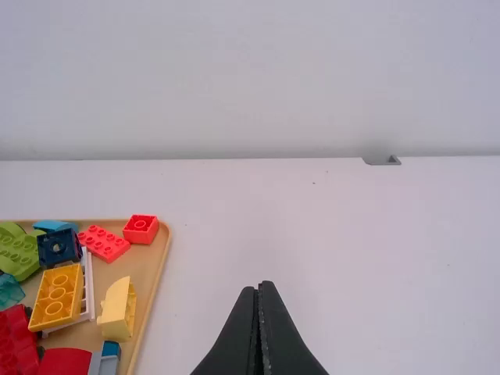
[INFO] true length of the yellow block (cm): 5.2
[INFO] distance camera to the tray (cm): 33.2
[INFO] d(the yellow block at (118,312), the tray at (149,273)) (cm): 7.3
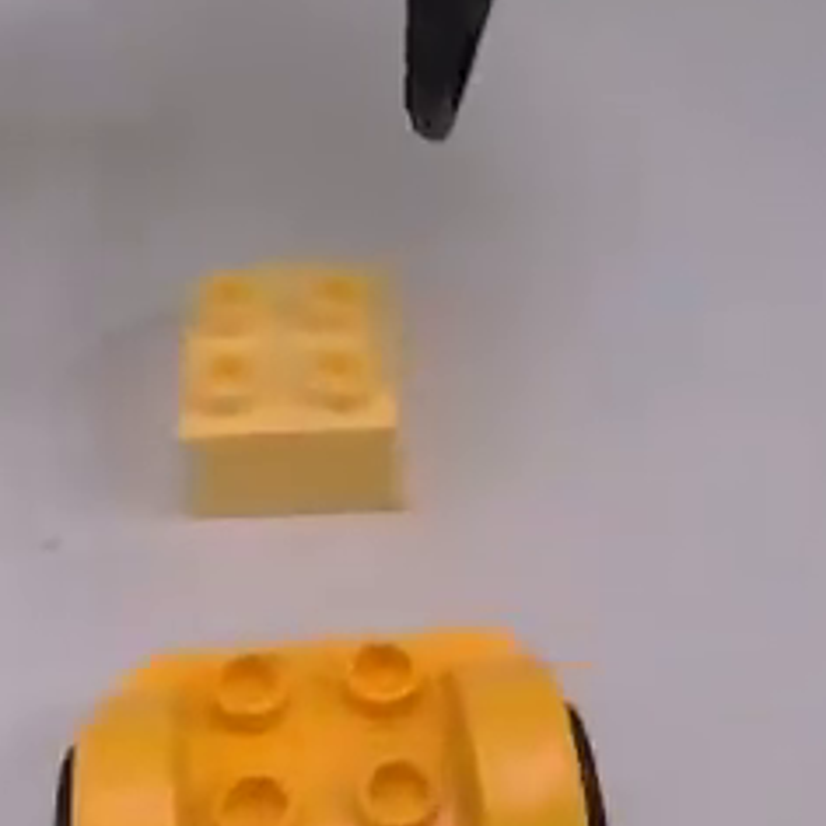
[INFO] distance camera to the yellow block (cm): 20.6
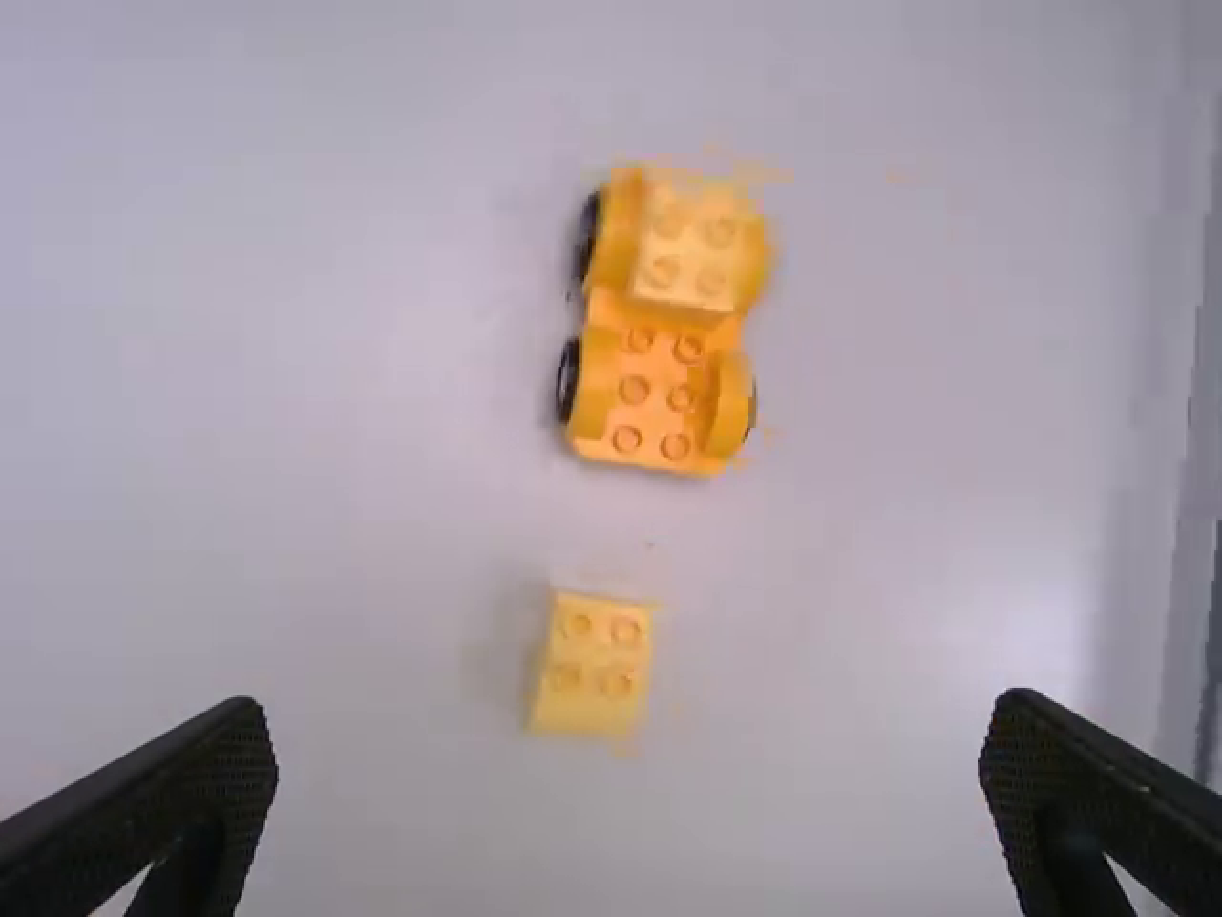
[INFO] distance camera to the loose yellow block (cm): 23.1
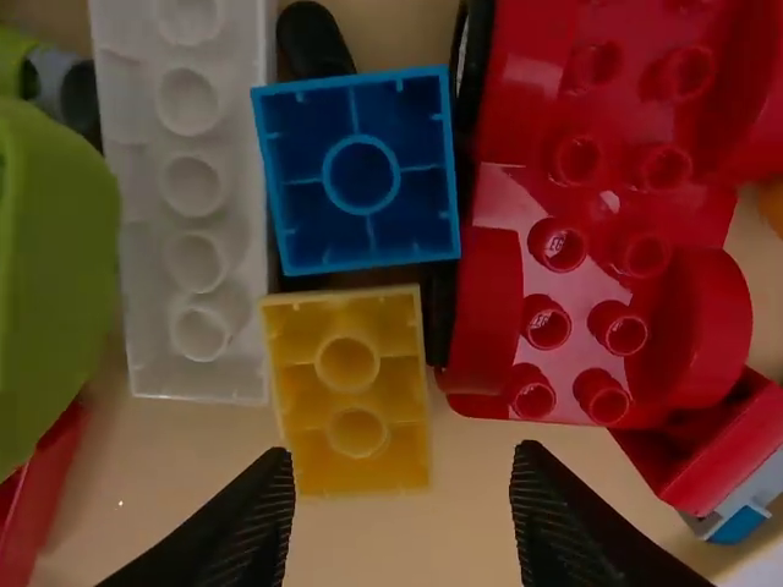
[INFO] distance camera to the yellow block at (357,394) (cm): 9.9
